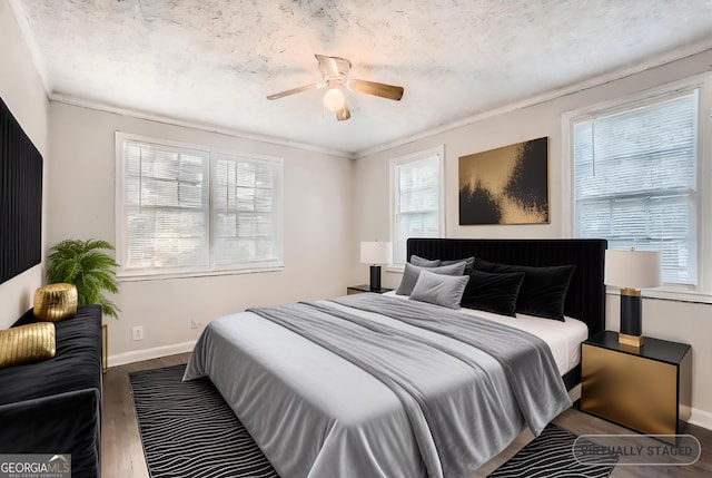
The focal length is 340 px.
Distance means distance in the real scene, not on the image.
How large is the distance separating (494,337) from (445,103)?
7.48 feet

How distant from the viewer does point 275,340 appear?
2.27 meters

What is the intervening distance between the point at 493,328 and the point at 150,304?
3.39 metres

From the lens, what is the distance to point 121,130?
348 centimetres

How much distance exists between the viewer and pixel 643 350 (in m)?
2.29

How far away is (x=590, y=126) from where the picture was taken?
290 centimetres

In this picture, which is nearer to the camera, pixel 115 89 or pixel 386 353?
pixel 386 353

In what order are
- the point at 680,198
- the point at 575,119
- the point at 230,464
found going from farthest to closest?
the point at 575,119
the point at 680,198
the point at 230,464

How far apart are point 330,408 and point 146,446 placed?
4.78 feet

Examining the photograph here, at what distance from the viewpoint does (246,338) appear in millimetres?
2373

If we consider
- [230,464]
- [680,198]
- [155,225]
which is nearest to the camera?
[230,464]

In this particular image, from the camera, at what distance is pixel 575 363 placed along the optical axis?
8.16 feet

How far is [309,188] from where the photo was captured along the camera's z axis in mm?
4898

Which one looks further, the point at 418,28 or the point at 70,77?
the point at 70,77

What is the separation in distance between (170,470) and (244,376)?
59 centimetres

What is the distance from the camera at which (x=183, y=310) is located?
3.85 m

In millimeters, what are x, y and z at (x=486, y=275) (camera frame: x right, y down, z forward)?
(1191, 335, 3115)

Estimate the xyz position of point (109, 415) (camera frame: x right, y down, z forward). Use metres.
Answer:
(-1.77, 1.26, 2.45)

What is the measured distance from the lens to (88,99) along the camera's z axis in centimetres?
325

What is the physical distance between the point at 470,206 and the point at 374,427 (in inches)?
114

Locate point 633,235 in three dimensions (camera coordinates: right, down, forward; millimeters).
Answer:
(2175, -26, 2678)

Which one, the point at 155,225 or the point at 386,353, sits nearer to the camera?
the point at 386,353

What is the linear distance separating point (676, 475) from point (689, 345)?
0.91 m
